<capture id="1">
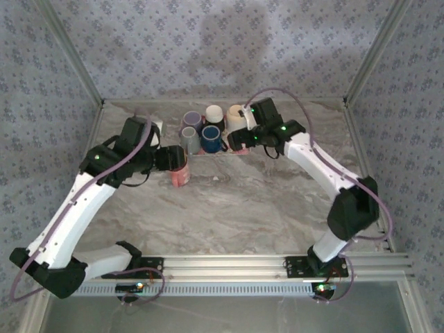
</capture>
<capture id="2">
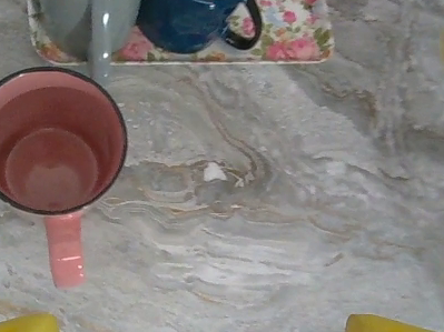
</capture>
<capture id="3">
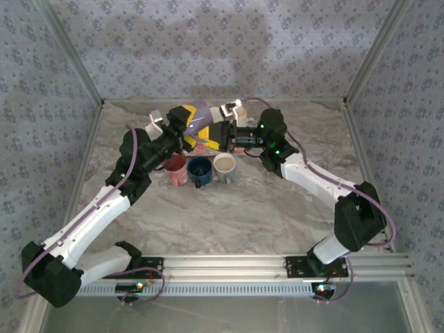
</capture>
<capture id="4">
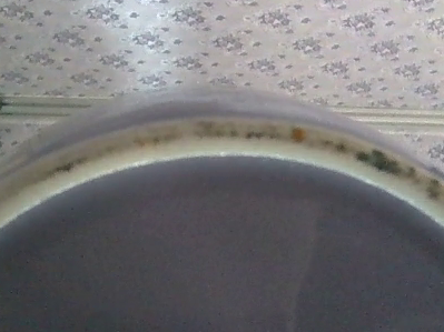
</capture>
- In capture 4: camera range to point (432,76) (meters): 0.818
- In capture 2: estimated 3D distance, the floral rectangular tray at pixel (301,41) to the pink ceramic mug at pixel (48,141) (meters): 0.277
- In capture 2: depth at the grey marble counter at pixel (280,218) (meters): 0.420
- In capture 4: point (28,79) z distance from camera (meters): 0.801
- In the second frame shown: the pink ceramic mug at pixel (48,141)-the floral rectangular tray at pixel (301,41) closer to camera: pink ceramic mug
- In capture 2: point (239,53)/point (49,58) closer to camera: point (49,58)
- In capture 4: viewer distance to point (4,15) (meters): 0.645
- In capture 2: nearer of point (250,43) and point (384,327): point (384,327)
